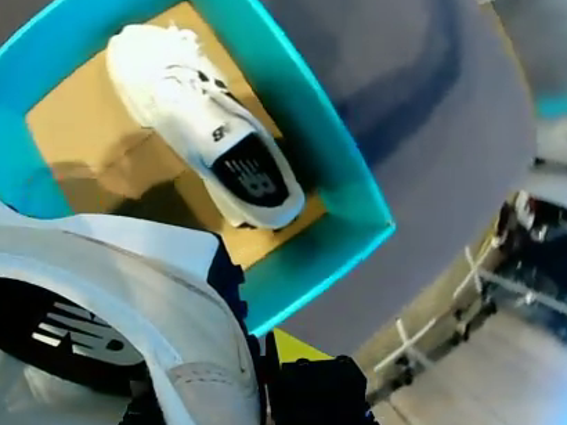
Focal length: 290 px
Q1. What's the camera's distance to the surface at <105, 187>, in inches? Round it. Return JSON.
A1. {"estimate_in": 12}

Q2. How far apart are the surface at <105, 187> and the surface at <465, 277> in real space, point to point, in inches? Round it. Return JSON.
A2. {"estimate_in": 74}

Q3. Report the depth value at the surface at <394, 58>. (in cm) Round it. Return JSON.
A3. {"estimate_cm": 41}

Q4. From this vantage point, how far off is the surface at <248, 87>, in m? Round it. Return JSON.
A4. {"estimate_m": 0.35}

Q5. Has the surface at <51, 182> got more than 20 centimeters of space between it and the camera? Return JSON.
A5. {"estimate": true}

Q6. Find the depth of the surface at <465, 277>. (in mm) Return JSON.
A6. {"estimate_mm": 1542}

